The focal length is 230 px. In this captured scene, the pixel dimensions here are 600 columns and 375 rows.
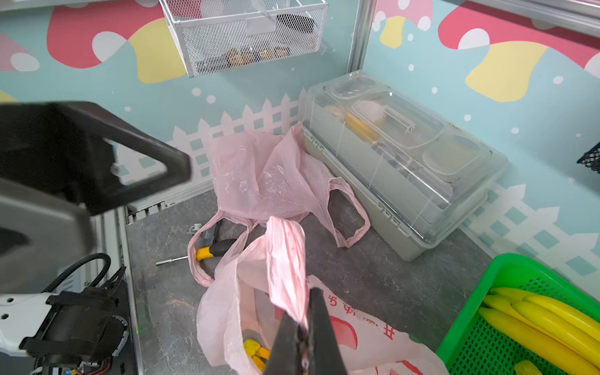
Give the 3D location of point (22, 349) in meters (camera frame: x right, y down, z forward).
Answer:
(-0.338, 0.184, 0.292)

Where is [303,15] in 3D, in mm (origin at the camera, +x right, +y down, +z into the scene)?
(6, -275, 392)

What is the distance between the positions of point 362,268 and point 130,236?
535 mm

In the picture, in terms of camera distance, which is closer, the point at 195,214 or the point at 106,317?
the point at 106,317

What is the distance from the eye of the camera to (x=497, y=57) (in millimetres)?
437

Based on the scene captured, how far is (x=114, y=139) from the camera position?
0.142 meters

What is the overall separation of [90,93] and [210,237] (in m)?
0.337

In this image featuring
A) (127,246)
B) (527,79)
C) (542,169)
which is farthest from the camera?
(127,246)

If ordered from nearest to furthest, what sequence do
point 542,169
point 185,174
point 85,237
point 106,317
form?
point 85,237 → point 185,174 → point 106,317 → point 542,169

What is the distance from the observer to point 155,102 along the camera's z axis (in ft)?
1.637

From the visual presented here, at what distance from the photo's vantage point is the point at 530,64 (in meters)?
0.402

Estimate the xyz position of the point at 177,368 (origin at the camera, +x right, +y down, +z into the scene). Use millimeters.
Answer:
(-208, 286, 406)

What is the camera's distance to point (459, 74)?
50.4 cm

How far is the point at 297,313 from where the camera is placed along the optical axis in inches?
3.17

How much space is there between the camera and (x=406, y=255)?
503mm

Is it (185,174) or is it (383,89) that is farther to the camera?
(383,89)

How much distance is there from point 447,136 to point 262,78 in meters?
0.447

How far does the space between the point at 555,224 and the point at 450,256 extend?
19.3 cm

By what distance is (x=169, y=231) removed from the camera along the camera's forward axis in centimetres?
56.1

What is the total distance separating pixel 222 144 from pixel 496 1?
1.928ft

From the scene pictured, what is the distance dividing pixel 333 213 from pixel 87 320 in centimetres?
48.1

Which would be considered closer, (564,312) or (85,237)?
(85,237)

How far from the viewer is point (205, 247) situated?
1.689 ft
